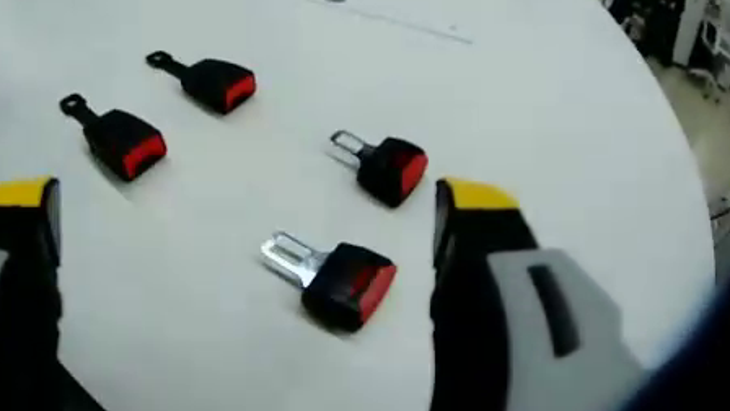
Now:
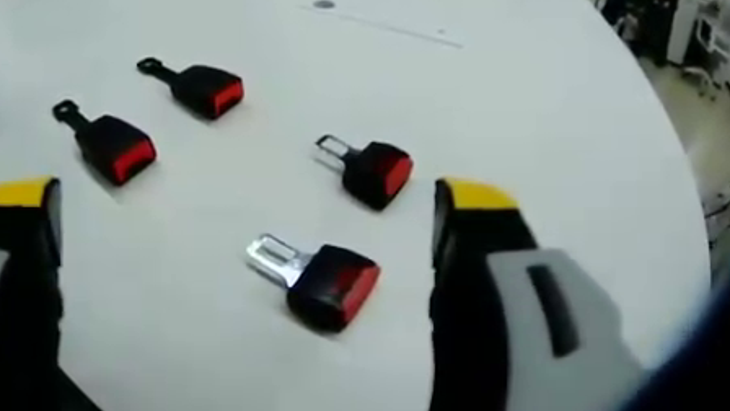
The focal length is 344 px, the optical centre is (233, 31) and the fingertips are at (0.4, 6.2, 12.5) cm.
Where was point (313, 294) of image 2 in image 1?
[329, 294]
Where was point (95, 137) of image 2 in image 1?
[103, 132]
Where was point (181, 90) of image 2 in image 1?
[192, 84]
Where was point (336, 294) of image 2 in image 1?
[352, 294]
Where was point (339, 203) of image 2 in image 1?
[354, 200]
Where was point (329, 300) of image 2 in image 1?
[345, 300]
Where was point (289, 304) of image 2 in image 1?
[304, 304]
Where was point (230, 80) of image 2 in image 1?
[242, 74]
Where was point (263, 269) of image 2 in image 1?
[277, 268]
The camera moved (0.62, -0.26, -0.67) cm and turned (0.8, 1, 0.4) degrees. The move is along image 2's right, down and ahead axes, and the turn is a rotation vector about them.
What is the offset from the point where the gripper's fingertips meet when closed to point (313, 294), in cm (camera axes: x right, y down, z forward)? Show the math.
In image 1: (329, 294)
Lens distortion: too large to triangulate
Depth by eye ≈ 15.2 cm
Right of the camera ≈ 4.7 cm
Down from the camera ≈ 15.3 cm
Offset = (right, down, depth) − fingertips = (4.7, 15.3, 15.2) − (0.4, 6.2, 12.5) = (4.3, 9.1, 2.7) cm
Between the fingers? no
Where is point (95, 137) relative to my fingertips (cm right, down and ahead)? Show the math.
In image 1: (103, 132)
Lens distortion: too large to triangulate
Depth by eye ≈ 28.2 cm
Right of the camera ≈ -12.4 cm
Down from the camera ≈ 9.6 cm
Offset = (right, down, depth) − fingertips = (-12.4, 9.6, 28.2) − (0.4, 6.2, 12.5) = (-12.8, 3.4, 15.7) cm
Between the fingers? no
